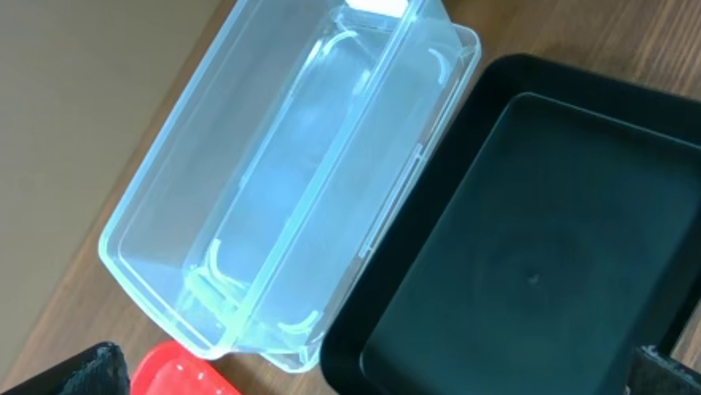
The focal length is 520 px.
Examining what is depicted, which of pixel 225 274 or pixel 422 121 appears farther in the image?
pixel 225 274

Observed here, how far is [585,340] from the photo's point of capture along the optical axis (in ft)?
1.03

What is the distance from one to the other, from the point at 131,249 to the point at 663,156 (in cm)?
41.9

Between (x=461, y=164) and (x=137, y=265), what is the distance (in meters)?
0.28

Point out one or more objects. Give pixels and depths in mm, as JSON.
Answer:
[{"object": "black tray", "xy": [555, 262], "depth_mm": 340}]

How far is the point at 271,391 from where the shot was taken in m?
0.43

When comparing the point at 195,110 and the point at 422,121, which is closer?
the point at 422,121

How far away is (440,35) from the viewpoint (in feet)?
1.29

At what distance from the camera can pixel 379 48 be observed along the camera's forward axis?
484mm

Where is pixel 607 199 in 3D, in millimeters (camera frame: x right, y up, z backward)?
(171, -2, -335)

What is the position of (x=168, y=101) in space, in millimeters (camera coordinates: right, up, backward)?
(-223, 119, -640)

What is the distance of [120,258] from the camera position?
0.44m

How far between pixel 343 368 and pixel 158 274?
0.627ft

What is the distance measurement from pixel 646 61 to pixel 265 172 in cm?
34.0

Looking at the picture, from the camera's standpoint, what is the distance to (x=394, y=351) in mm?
381

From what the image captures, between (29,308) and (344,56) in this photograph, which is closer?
(344,56)

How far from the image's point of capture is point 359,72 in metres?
0.49

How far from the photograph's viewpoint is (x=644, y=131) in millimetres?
335
